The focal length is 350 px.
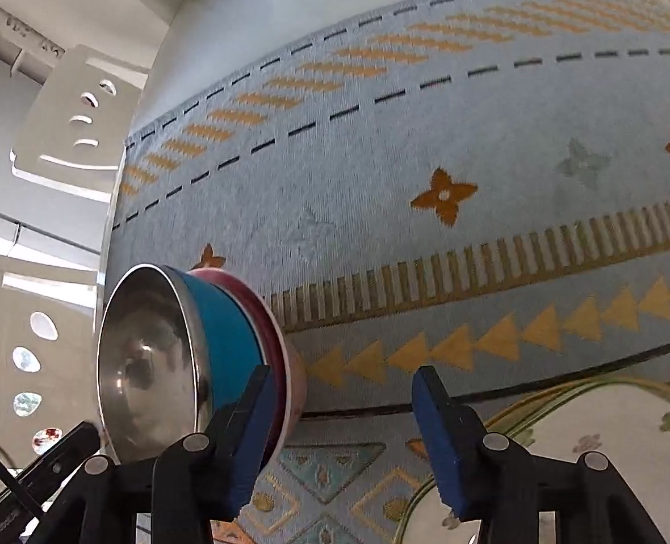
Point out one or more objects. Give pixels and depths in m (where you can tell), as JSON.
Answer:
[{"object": "white floral plate", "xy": [640, 470]}, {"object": "patterned runner", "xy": [450, 122], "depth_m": 0.230}, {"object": "blue bowl", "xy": [222, 337], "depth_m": 0.140}]

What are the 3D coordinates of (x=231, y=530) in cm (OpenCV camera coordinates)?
(-8.4, 20.5, 21.5)

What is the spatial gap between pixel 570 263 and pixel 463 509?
168 millimetres

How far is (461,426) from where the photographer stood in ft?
0.26

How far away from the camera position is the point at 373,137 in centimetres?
25.4

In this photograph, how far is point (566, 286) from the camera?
0.17m

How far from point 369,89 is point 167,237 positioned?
0.24 meters

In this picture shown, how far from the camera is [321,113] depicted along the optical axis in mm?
285

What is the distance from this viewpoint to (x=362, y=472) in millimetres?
192

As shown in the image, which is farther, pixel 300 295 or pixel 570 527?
pixel 300 295

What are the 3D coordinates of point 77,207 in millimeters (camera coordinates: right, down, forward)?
(-587, -154, 634)

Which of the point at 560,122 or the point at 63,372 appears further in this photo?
the point at 63,372

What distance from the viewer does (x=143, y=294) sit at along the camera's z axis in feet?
0.56

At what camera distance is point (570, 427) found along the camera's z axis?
11.7 centimetres

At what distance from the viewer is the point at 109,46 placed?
572mm

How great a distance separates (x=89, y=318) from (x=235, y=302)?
0.46 m

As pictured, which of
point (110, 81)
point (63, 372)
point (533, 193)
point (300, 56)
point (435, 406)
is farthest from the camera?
point (110, 81)

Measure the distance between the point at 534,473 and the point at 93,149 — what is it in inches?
29.52
